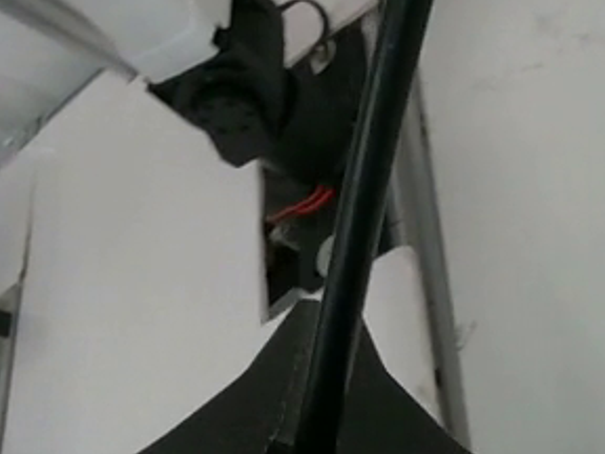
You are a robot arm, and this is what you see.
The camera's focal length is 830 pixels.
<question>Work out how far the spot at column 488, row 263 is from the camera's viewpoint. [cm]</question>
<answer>43.8 cm</answer>
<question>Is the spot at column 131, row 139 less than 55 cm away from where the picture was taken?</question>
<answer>No</answer>
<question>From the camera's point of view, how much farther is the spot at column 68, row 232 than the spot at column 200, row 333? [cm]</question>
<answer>23.7 cm</answer>
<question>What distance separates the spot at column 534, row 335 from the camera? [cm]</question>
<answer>40.1 cm</answer>
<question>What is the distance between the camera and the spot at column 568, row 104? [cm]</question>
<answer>43.5 cm</answer>
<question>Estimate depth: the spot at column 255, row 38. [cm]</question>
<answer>46.7 cm</answer>
